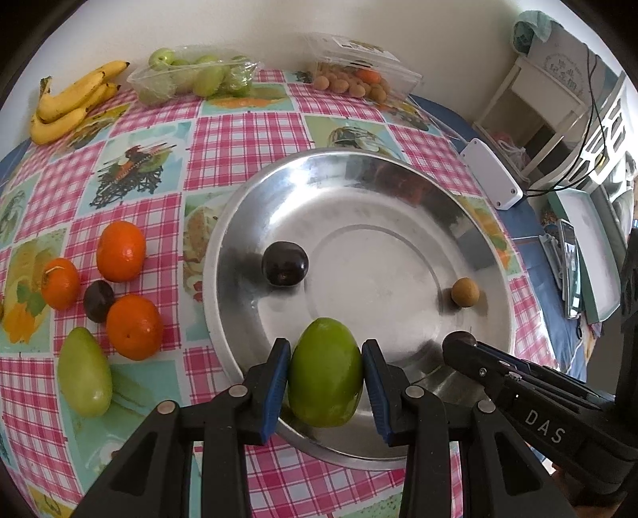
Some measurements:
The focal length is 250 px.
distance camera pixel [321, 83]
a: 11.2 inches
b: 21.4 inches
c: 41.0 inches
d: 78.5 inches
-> a
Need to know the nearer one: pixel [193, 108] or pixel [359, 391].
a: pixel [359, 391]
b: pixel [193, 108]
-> a
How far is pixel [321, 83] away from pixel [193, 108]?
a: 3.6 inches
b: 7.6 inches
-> b
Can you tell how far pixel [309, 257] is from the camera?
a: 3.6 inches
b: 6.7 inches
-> b
